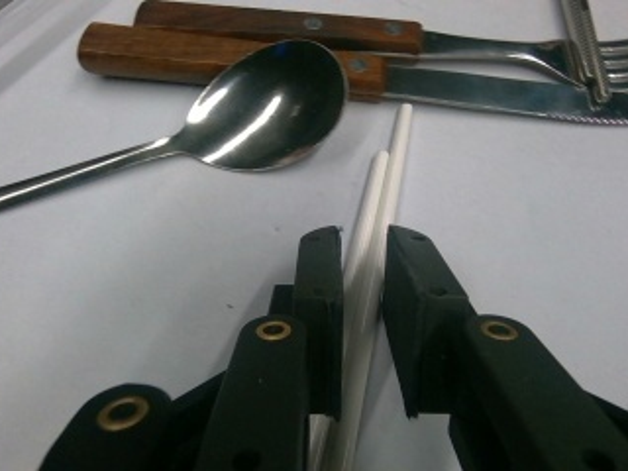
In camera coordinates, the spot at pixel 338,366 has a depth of 74 millimeters.
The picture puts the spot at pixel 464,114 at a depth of 137 millimeters.
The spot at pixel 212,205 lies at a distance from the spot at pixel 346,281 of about 49 millimeters.
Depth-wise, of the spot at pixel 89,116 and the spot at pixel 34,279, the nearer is the spot at pixel 34,279.
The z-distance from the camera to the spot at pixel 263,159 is 124 millimeters.
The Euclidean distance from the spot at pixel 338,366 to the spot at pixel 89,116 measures 116 millimeters.
